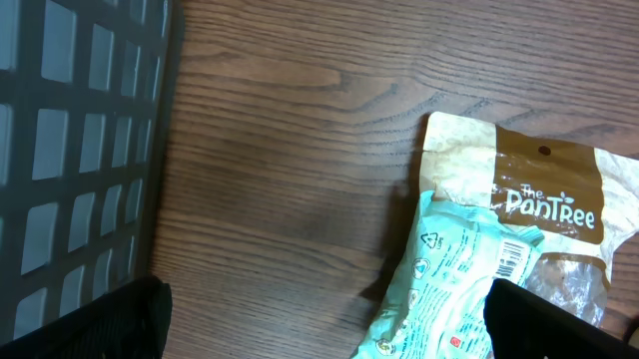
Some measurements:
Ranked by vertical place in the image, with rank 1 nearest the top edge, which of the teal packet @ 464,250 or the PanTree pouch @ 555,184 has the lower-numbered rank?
The PanTree pouch.
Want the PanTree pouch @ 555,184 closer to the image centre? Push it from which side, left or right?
Right.
